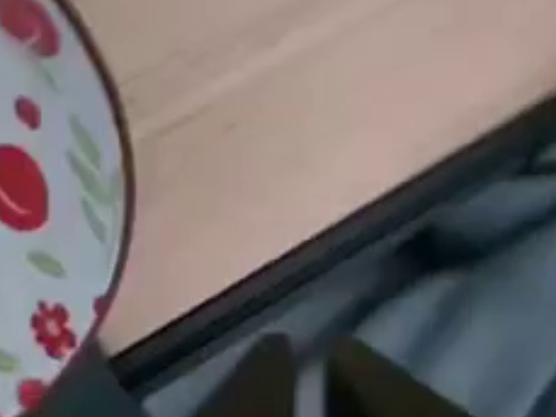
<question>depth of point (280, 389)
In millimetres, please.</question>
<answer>around 86 millimetres</answer>
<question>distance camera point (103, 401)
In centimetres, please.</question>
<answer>around 23 centimetres</answer>
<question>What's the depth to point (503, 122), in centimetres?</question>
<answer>around 25 centimetres</answer>
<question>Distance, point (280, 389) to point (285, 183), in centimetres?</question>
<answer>around 15 centimetres</answer>
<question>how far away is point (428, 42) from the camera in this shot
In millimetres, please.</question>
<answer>around 227 millimetres</answer>
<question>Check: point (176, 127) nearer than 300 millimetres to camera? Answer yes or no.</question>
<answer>yes</answer>
